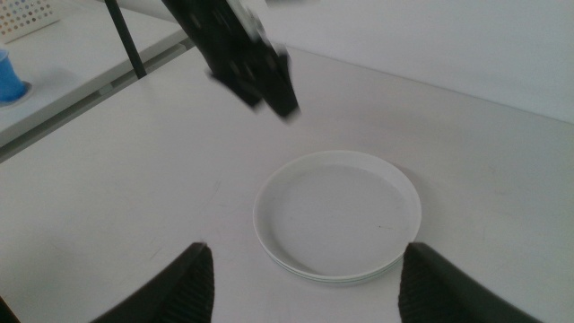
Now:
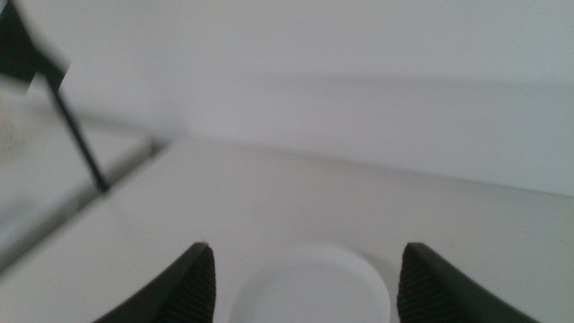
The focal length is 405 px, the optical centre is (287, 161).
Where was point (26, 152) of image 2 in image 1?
[62, 29]
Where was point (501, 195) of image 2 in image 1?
[556, 128]
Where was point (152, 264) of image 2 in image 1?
[185, 151]
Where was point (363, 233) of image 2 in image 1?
[401, 148]
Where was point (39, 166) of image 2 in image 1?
[75, 45]
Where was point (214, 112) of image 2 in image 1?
[258, 7]
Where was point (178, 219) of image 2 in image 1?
[212, 112]
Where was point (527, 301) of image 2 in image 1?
[564, 233]
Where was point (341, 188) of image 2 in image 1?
[383, 102]
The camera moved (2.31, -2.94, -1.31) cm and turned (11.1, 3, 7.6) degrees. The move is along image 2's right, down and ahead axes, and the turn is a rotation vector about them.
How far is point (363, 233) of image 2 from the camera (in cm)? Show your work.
Match in image 1: (401, 148)
Lens distortion: small
Without the rotation = (401, 148) rotated by (-11.1, -3, -7.6) degrees = (382, 213)
Shift in y = 213 - 233 = -20 px
Pixels from centre = 213 - 161 = 52 px
Depth = (focal length × move down - pixels from centre × move ahead) / shift = (405 × (-2.94) - 52 × (-1.31)) / (-20) = (-1190.7 - (-68.12)) / (-20) = -1122.58 / (-20) = 56.1 cm
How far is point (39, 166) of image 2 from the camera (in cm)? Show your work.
Match in image 1: (75, 45)
Lens distortion: small
Without the rotation = (75, 45) rotated by (-11.1, -3, -7.6) degrees = (46, 154)
Shift in y = 154 - 166 = -12 px
Pixels from centre = 154 - 161 = -7 px
Depth = (focal length × move down - pixels from centre × move ahead) / shift = (405 × (-2.94) - (-7) × (-1.31)) / (-12) = (-1190.7 - 9.17) / (-12) = -1199.87 / (-12) = 100.0 cm
